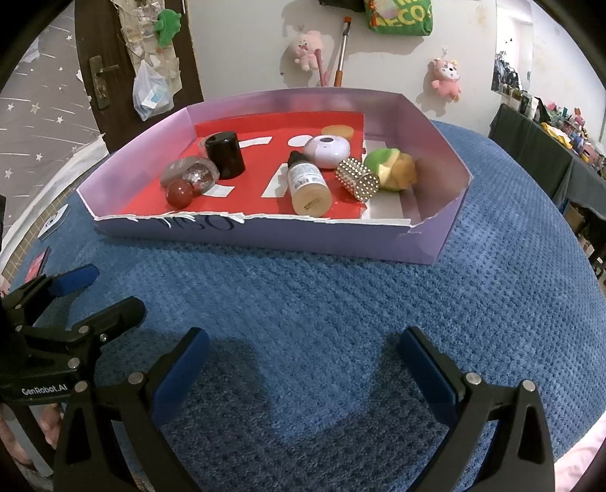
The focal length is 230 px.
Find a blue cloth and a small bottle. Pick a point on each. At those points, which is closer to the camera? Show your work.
Blue cloth: pixel (303, 397), depth: about 9.8 cm
Small bottle: pixel (310, 193), depth: about 15.4 cm
Comparison: 9.8 < 15.4
Answer: blue cloth
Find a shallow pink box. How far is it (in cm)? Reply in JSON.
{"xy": [405, 226], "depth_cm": 10.6}
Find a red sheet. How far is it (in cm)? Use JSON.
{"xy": [261, 159], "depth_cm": 24.2}
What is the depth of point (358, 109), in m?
0.245
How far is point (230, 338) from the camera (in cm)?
11.9
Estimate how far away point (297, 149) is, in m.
0.249
